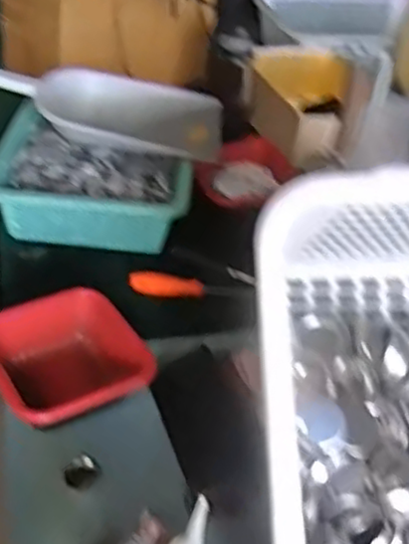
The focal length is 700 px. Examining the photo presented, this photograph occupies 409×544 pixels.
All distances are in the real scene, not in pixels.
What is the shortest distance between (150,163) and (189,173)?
83mm

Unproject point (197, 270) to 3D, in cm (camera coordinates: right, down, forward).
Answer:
(-1.0, -0.4, 97.8)

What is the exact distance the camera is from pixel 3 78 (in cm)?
98.1

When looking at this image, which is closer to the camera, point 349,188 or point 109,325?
point 349,188

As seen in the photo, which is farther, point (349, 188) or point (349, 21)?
point (349, 21)

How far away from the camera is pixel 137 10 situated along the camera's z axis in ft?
3.893

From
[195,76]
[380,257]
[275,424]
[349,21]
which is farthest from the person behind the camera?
[349,21]

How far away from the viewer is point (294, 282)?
0.572 meters

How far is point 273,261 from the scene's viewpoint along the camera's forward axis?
0.455 m

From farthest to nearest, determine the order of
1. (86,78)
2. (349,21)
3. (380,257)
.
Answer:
1. (349,21)
2. (86,78)
3. (380,257)

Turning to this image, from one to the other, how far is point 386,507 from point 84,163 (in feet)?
2.107

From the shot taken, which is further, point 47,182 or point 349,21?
point 349,21

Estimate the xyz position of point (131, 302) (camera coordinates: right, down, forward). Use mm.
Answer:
(-100, 41, 959)

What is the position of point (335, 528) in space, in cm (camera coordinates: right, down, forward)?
(9.1, 17.9, 51.9)

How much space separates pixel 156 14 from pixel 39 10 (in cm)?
28.5

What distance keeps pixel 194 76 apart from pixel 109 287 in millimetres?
584

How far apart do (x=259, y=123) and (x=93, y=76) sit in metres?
0.334

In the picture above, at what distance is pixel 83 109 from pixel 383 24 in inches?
36.56

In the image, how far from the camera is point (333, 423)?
0.507m

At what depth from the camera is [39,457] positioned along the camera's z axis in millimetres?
697

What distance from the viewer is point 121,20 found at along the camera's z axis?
1193mm

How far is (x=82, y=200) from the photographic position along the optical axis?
0.921 metres

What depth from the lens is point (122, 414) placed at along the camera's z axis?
724 millimetres
